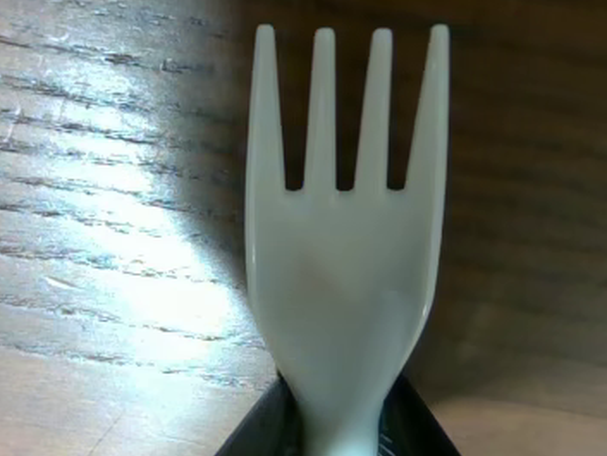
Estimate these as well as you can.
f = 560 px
**Can you tell how far the spot at (570,291) is from the camera, in mm?**
Approximately 83 millimeters.

**what is distance between the spot at (16,169) and the spot at (4,66)
Report lengths in mm.**
I get 14 millimeters.

**Checking: how far is the spot at (198,240) from my camera right now, in mm?**
81 millimeters from the camera.

**Work out how far the spot at (16,169) is from the camera's viewpoint. Report lengths in mm.**
77 millimeters, roughly.

**What is the distance between the camera and the spot at (245,107), in mm?**
70 millimeters from the camera.

**What is the depth value of the spot at (71,35), in mm?**
Its depth is about 66 millimeters.

